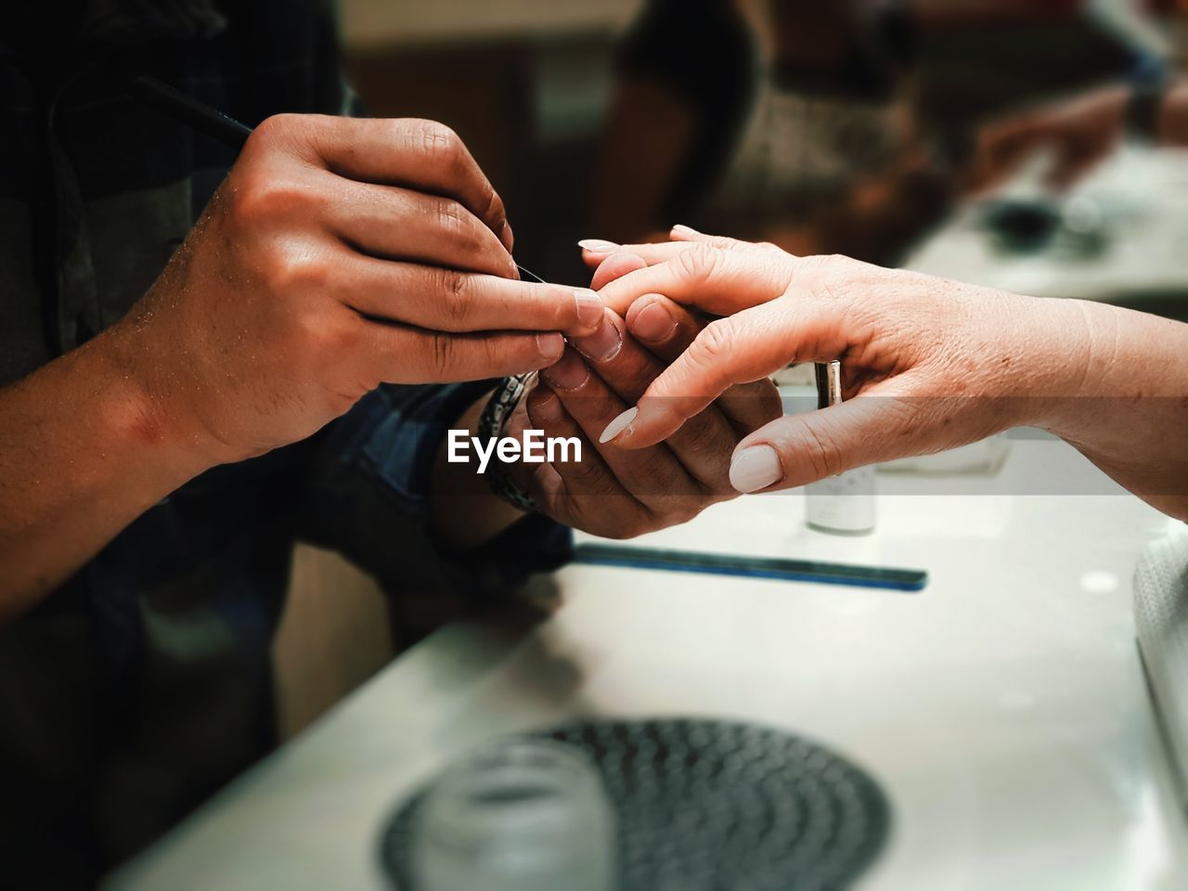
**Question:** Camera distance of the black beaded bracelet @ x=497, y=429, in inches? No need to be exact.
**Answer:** 25 in

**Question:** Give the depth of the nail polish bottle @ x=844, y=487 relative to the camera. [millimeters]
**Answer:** 673 mm

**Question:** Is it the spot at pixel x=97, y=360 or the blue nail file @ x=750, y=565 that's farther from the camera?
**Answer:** the blue nail file @ x=750, y=565

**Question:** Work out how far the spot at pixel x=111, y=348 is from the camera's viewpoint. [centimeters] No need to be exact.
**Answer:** 54 cm

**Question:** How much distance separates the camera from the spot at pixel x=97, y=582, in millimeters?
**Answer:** 635 mm

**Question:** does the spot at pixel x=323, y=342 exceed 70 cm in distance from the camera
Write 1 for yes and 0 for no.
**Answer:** 0

